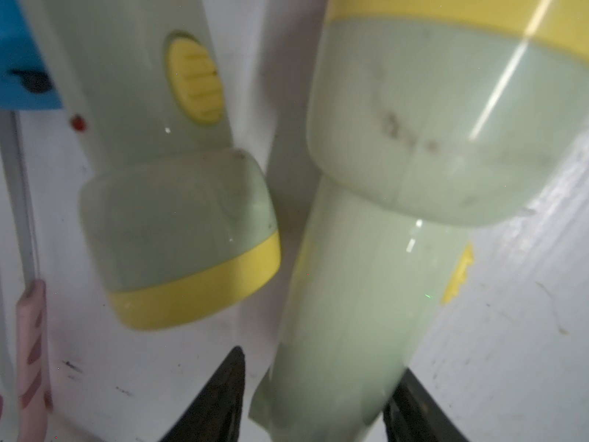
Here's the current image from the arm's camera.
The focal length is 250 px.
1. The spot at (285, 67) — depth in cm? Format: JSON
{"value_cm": 7.4}
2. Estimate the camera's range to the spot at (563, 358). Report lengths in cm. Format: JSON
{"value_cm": 7.7}
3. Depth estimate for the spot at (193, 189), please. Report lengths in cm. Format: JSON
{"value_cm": 5.2}
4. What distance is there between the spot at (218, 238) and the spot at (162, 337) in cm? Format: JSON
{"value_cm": 10.5}
